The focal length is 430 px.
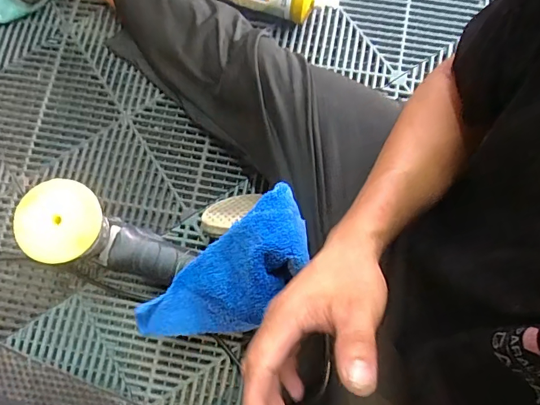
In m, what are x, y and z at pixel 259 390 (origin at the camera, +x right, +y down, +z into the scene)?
(-0.007, 0.124, 0.286)

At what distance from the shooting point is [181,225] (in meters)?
0.662

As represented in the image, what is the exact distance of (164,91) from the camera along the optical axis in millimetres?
702

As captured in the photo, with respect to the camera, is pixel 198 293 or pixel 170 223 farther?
pixel 170 223

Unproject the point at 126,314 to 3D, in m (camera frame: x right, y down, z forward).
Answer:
(-0.211, 0.163, 0.635)

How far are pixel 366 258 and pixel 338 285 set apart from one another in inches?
1.38

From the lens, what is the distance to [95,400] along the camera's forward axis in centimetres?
60.0

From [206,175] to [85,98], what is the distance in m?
0.242

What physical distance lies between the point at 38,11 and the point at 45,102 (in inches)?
6.53

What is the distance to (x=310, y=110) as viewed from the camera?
21.19 inches

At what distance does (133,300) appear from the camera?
0.638 m

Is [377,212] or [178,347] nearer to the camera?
[377,212]

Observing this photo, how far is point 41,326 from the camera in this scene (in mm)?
633

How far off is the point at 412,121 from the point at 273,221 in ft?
0.563

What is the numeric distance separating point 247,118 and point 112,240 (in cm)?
24.6

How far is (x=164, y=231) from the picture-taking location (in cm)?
66.1

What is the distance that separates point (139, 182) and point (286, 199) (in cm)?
29.7

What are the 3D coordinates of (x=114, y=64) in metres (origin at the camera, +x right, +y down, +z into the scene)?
(-0.257, -0.229, 0.719)

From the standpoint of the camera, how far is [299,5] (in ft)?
2.196

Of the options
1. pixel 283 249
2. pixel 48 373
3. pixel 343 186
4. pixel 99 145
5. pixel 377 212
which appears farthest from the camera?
pixel 99 145

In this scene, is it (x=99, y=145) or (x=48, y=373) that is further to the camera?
(x=99, y=145)

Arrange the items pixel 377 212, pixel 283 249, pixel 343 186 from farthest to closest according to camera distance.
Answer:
pixel 343 186 → pixel 283 249 → pixel 377 212

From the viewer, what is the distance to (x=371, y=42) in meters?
0.707
